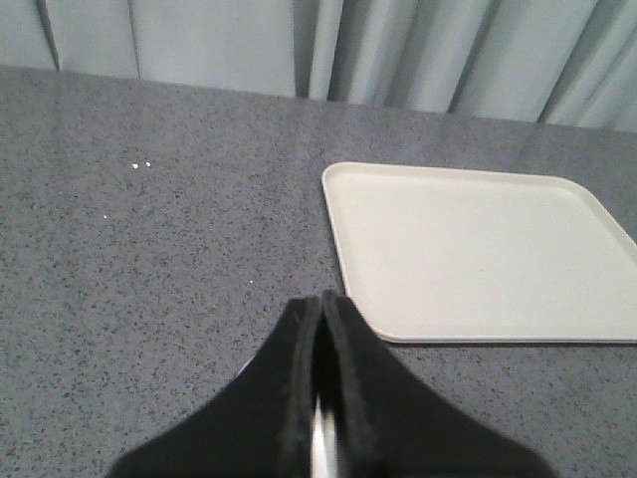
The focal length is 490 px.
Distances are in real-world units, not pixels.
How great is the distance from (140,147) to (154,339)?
0.22 meters

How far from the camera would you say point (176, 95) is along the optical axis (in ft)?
1.86

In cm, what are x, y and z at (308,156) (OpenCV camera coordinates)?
(-1.2, -6.4, 51.9)

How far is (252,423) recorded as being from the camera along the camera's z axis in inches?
2.64

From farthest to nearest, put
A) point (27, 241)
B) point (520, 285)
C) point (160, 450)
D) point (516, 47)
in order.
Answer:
point (516, 47), point (520, 285), point (27, 241), point (160, 450)

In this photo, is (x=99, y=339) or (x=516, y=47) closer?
(x=99, y=339)

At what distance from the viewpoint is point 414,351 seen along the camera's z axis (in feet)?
1.16

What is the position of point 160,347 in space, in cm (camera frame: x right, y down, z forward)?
(-10.3, 8.4, 31.9)

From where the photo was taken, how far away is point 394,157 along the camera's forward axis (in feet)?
1.80

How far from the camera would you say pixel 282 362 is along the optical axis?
0.284 feet

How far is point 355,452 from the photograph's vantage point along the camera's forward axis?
0.06m

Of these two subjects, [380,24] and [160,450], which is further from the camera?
[380,24]

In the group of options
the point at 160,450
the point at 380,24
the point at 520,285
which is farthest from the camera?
the point at 380,24

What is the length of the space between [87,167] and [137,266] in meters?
0.13

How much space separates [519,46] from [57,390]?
627 mm

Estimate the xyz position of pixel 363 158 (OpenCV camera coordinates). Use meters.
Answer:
(0.049, -0.064, 0.536)

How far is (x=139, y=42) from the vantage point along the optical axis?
0.56 metres

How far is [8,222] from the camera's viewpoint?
1.234 ft

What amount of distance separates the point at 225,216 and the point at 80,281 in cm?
12.5

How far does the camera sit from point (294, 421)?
6.8cm

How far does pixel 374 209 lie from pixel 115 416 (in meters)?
0.28

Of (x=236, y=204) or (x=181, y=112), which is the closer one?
(x=236, y=204)

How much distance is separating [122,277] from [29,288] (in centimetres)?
5.9
